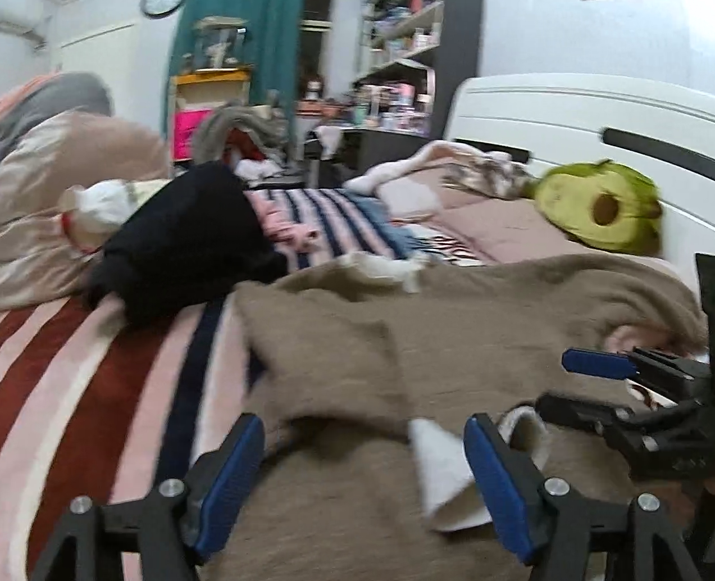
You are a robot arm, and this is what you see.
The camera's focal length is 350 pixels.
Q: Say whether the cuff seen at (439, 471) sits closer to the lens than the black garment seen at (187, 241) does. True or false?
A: true
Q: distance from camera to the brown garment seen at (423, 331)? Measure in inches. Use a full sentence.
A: The brown garment seen at (423, 331) appears at a camera distance of 16.5in.
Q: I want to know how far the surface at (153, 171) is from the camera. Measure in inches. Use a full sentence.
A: The z-distance from the camera to the surface at (153, 171) is 24.9in.
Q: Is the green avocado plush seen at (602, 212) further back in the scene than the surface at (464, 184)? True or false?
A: false
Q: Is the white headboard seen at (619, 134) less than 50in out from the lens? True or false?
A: true
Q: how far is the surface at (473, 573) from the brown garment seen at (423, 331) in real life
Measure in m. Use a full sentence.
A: The distance from the brown garment seen at (423, 331) to the surface at (473, 573) is 0.300m.
